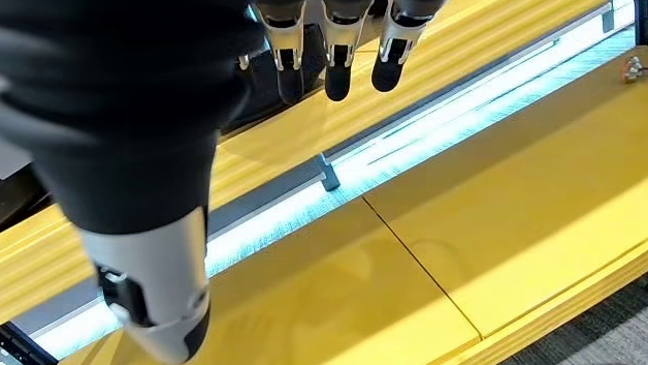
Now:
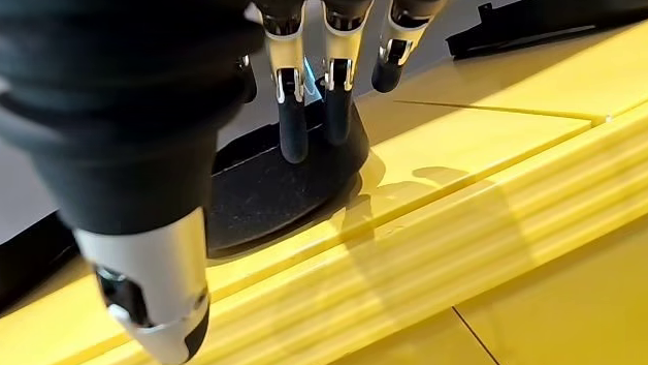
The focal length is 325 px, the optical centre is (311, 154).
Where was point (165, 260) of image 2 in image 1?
on the gripper
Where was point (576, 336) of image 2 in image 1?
[451, 213]
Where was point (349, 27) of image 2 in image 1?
on the gripper
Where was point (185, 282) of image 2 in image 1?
on the gripper
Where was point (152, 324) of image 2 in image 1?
on the gripper
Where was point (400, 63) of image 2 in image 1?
on the gripper
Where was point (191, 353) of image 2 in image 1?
on the gripper
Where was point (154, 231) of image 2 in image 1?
on the gripper
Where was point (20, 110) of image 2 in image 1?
on the gripper
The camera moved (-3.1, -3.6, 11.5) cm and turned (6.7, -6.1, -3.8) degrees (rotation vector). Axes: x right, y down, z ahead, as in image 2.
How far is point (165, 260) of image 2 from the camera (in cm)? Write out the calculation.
Match in image 1: it moves with the camera, so can't triangulate
Depth ~ 6.8 cm
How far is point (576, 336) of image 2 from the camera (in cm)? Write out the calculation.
Match in image 1: (451, 213)
Lens distortion: small
With the camera's turn undone = (451, 213) rotated by (-6.7, 6.1, 3.8) degrees = (493, 269)
Disparity in x = 493 - 576 = -83 px
Pixels from centre = 493 - 311 = 182 px
Depth = (focal length * move right - pixels from centre * move ahead) / disparity = (325 * (-3.1) - 182 * 11.5) / (-83) = (-1007.5 - 2093) / (-83) = -3100.5 / (-83) = 37.4 cm
